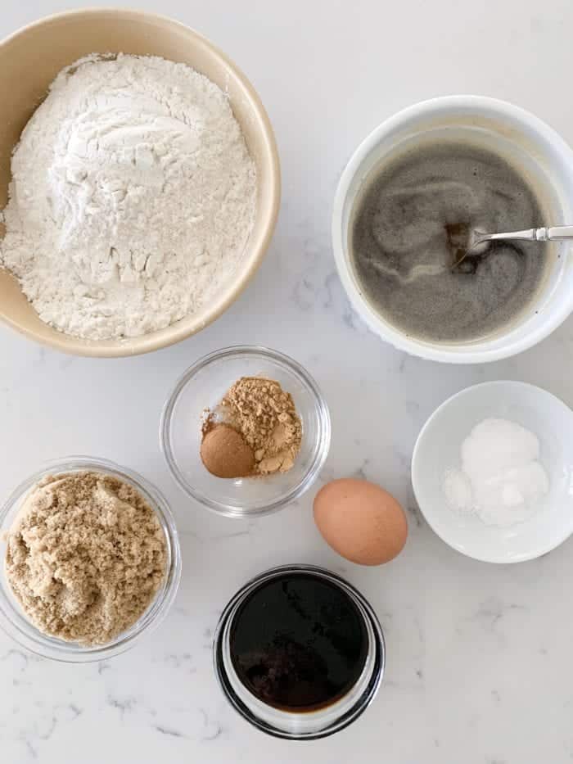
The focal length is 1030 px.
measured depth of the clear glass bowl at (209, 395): 61.6 cm
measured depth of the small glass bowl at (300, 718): 59.4 cm
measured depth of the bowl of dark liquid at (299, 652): 59.2 cm
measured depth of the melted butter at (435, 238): 58.4 cm
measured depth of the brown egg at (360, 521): 57.2 cm
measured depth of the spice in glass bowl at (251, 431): 58.1 cm
